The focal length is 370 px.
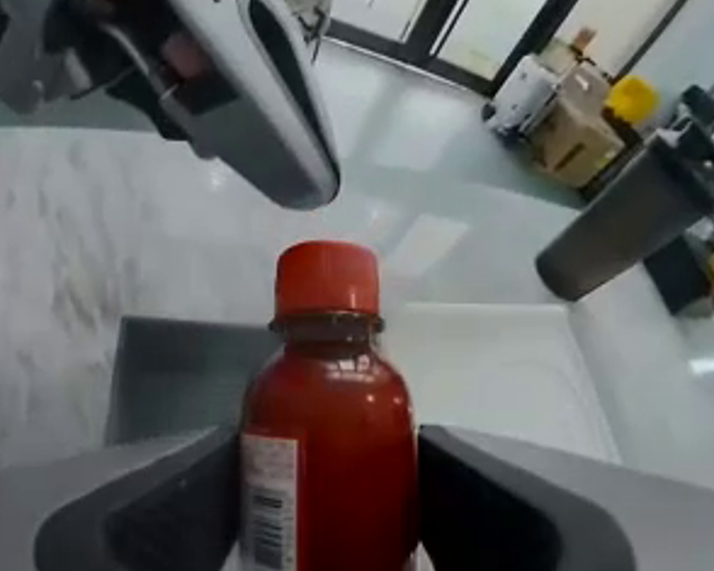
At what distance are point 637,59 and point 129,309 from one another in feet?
12.649

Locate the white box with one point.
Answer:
[520, 355]

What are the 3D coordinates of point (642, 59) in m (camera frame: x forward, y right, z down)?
(2.352, 2.460, -1.822)

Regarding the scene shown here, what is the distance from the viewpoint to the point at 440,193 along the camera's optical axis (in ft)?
1.333

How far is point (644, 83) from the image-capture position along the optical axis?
88.06 inches

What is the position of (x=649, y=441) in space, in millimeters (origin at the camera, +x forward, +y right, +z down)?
(346, 328, 180)

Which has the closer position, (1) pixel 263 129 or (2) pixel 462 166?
(1) pixel 263 129

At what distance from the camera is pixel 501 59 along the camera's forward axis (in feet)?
8.202

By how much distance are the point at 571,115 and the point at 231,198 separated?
2565mm

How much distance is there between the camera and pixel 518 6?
2113 mm

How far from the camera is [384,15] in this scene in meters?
2.178

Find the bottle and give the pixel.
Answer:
(331, 465)

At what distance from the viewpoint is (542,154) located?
2.334m

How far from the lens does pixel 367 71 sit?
223.0cm

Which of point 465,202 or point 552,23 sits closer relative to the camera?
point 465,202

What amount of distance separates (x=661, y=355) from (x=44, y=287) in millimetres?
680

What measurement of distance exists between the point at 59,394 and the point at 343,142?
1.815 metres

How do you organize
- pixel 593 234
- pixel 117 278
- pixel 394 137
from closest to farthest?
1. pixel 117 278
2. pixel 593 234
3. pixel 394 137

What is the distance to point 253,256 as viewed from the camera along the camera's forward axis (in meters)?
0.267
